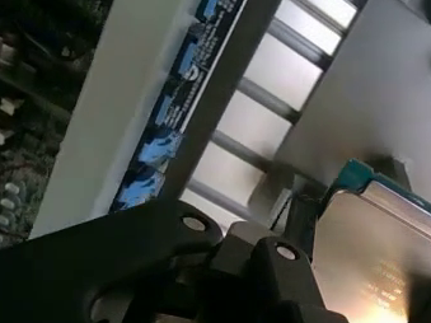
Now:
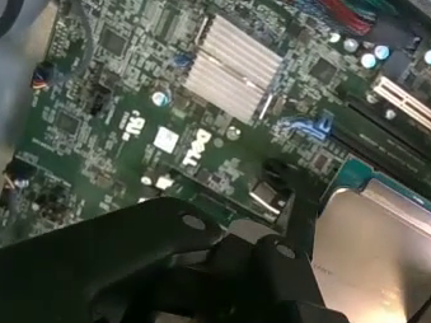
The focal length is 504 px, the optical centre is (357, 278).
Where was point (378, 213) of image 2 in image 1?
moved
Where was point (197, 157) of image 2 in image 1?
out of view
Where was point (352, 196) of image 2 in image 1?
moved
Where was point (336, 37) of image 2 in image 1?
out of view
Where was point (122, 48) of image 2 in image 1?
out of view
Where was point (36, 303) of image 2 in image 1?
on the gripper
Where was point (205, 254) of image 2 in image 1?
on the gripper
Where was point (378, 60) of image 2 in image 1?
out of view
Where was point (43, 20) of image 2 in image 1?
out of view
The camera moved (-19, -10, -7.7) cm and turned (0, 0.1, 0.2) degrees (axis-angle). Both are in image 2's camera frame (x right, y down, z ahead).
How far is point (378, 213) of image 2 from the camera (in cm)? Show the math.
In image 1: it moved, so can't triangulate
Estimated depth ≈ 13.8 cm
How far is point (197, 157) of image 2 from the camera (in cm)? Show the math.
In image 1: out of view, so can't triangulate
Estimated depth ≈ 31.8 cm
